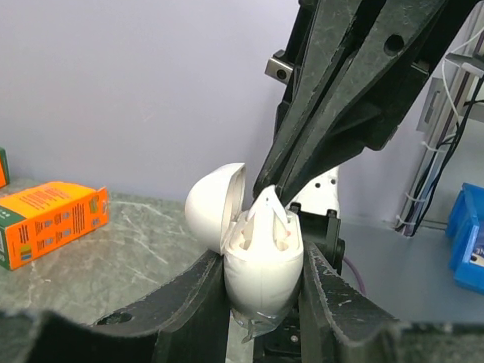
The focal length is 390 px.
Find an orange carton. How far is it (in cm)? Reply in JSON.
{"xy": [21, 226], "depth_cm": 50.3}
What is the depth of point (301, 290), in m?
0.113
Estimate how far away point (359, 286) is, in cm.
62.0
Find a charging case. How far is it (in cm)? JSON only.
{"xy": [259, 239], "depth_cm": 11.3}
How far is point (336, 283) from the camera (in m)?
0.101
